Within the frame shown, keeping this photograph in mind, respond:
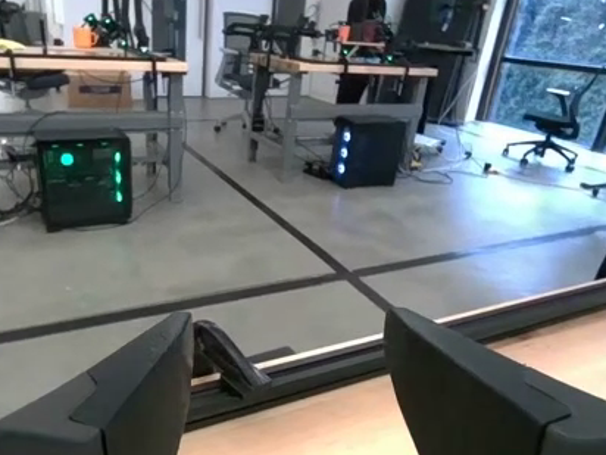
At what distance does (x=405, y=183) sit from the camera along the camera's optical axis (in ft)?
11.88

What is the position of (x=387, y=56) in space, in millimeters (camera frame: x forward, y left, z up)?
(3545, -586, 1215)

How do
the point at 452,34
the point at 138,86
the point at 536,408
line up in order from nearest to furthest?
the point at 536,408
the point at 138,86
the point at 452,34

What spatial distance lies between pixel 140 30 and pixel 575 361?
2806 mm

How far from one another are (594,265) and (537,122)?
189.4cm

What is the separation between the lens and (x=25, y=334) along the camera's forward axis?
156.8 centimetres

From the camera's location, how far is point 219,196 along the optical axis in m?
2.99

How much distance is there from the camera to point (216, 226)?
2584 millimetres

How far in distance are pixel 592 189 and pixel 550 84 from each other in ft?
4.84

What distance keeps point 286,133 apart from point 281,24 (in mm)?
695

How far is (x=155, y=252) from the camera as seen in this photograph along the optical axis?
7.342 ft

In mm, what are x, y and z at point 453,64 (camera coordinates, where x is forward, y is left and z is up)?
(3859, -1134, 1246)

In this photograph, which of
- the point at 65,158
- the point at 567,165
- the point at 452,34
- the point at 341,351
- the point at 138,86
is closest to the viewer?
the point at 341,351

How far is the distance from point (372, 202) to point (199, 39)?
9.811 feet

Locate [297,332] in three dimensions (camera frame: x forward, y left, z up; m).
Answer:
(1.767, 0.024, -0.389)

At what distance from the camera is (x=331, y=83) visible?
3.65 meters

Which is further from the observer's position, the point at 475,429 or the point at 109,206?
the point at 109,206

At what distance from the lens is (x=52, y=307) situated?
1.74 metres

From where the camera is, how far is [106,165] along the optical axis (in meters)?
2.37

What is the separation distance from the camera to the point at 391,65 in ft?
10.90

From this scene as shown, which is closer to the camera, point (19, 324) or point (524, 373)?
point (524, 373)

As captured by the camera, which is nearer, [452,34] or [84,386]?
[84,386]

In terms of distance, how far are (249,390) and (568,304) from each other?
34.8 centimetres
